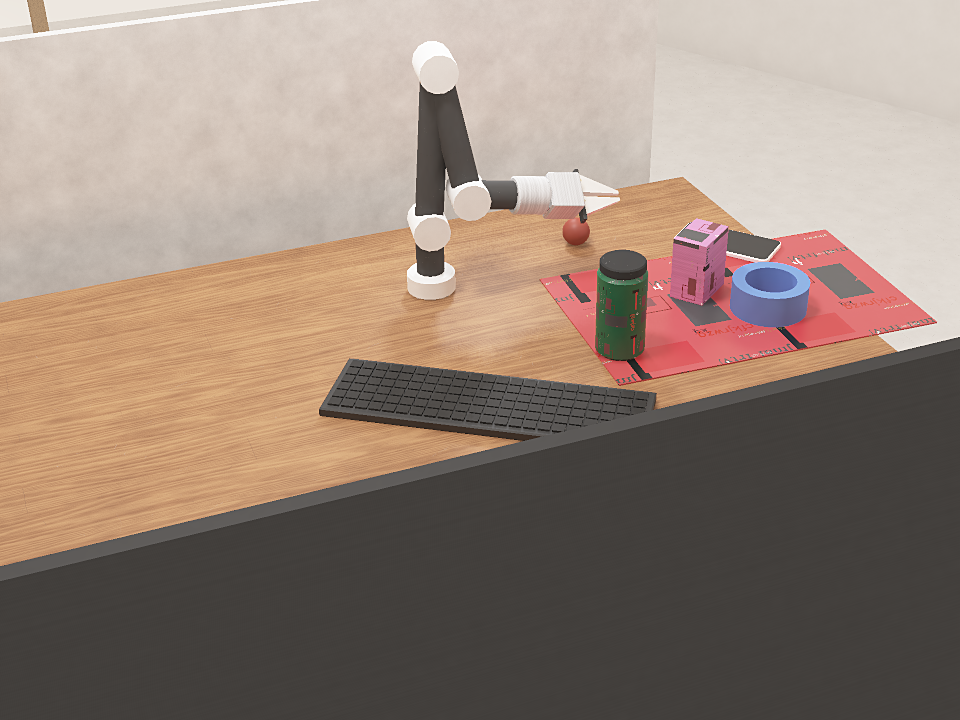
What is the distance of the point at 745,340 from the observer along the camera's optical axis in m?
1.95

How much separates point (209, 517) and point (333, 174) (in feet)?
4.04

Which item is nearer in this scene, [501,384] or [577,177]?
[501,384]

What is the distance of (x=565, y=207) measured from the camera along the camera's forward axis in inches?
79.55

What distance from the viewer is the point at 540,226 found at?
7.466 ft

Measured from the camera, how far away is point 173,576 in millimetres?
1203

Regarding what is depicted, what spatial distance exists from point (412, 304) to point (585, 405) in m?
0.39

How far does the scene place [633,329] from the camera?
1878 mm

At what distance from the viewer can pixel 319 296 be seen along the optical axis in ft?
6.85

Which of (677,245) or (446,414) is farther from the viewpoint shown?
(677,245)

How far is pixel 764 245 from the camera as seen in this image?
7.149 ft

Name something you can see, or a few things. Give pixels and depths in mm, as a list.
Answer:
- jar (621, 305): 1854 mm
- keyboard (474, 401): 1803 mm

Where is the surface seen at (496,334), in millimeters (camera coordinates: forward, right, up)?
(1981, 24, 37)

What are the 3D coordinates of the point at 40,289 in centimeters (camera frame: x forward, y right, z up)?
(226.0, -73.3, 11.8)

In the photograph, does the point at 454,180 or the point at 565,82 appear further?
the point at 565,82

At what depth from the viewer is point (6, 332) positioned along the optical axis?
2.01 m

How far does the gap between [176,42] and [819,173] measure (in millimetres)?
2805

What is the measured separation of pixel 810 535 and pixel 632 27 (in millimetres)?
1219
